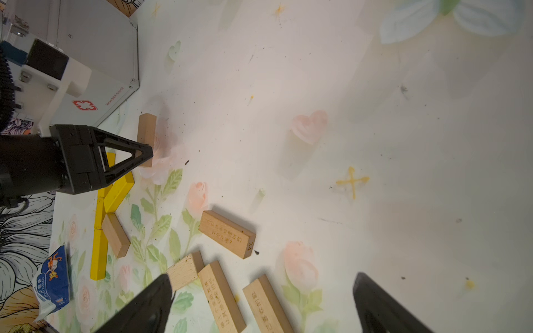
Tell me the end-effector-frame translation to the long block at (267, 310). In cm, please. right 0.5, then down 10.7, then forward 4.6
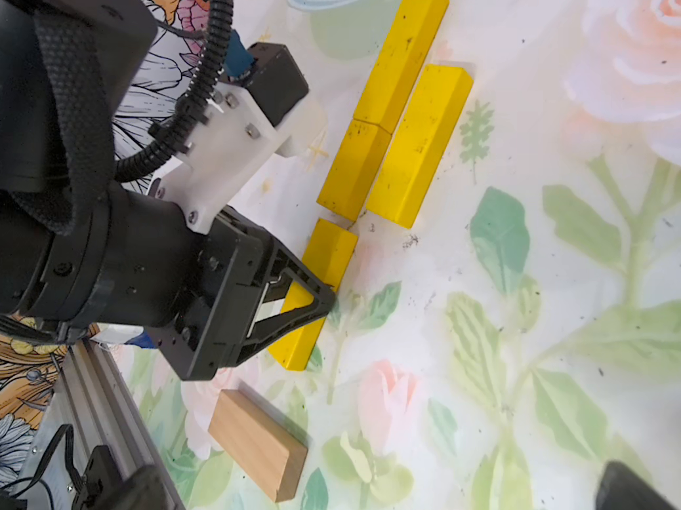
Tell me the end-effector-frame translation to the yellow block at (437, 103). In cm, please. right 3.1, then up 3.4, then forward 19.7
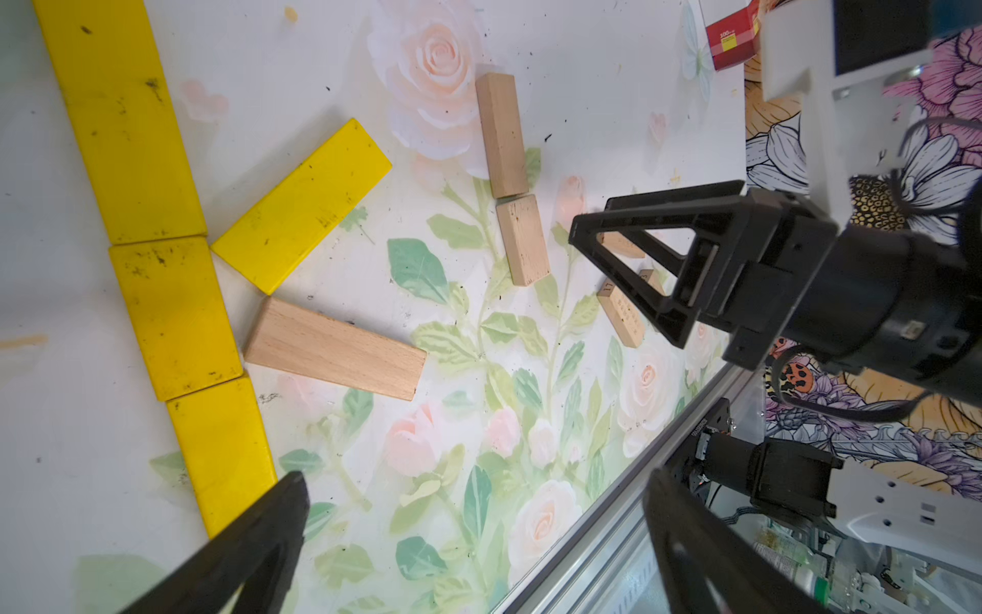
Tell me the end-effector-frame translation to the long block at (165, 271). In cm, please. left 12.5, then up 3.5, then forward 6.4
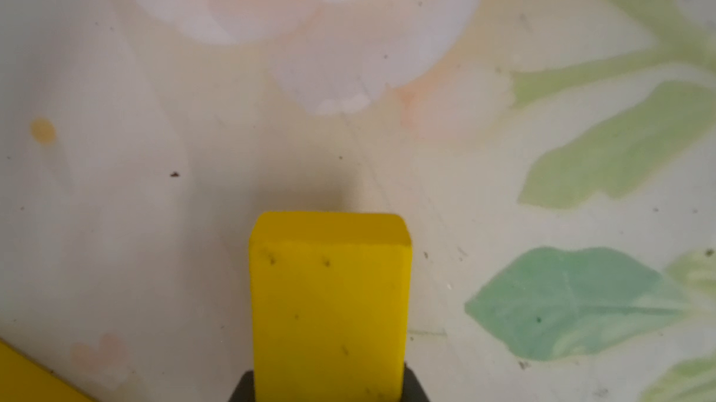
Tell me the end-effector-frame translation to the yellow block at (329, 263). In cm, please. left 0.0, then up 4.0, then back 0.4
